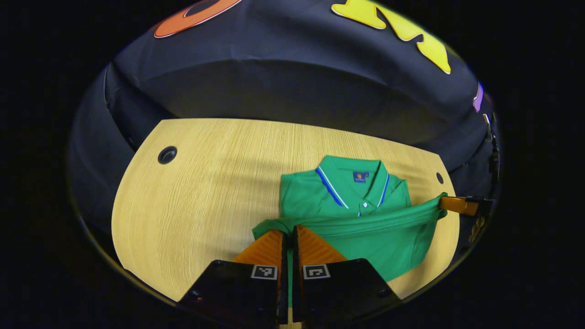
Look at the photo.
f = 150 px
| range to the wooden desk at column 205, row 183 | 23.0 cm. |
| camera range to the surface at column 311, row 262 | 7.9 cm. |
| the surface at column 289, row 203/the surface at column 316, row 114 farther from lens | The surface at column 316, row 114. |
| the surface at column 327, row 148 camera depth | 30.6 cm. |
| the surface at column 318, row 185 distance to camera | 24.6 cm. |
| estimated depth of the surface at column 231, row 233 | 19.4 cm. |
